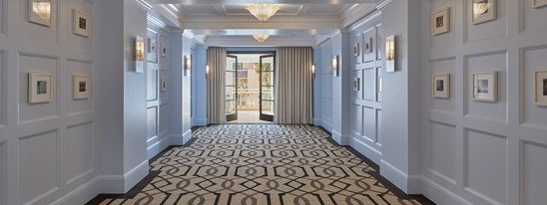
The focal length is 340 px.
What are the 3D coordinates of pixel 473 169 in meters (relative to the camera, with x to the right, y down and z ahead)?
(1.75, 0.59, 2.99)

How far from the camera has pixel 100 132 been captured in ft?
12.0

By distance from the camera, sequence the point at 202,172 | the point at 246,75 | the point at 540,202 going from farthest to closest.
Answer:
the point at 246,75 → the point at 202,172 → the point at 540,202

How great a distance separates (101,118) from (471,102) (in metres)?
3.70

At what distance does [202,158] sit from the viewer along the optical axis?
18.2 ft

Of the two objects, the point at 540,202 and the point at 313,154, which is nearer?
the point at 540,202

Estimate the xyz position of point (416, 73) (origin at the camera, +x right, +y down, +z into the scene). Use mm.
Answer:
(1576, -324, 3751)

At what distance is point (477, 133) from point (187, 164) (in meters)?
3.83

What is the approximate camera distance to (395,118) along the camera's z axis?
411cm

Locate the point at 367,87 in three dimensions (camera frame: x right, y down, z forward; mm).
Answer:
(1606, -264, 5784)

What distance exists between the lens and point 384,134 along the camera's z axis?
4464 mm

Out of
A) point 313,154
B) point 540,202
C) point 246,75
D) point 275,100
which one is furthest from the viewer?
point 246,75

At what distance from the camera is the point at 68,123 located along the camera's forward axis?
3.12m

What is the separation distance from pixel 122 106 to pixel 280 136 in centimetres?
466

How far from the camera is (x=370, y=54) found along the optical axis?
560cm

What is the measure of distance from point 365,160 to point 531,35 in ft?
11.5

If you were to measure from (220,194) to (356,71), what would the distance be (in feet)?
12.3

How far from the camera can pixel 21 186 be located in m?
2.55

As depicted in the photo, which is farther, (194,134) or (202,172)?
(194,134)

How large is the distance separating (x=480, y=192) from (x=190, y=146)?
197 inches

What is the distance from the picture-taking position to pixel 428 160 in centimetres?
371

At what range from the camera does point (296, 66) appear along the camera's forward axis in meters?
10.2
